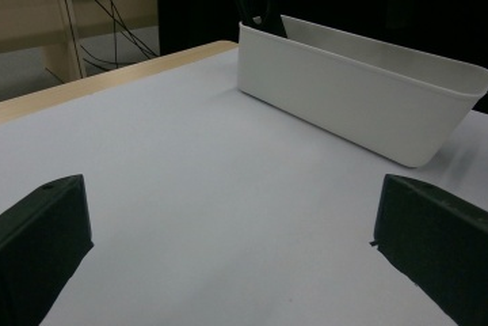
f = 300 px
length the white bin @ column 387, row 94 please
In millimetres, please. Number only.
258
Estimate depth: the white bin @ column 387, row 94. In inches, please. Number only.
11.9
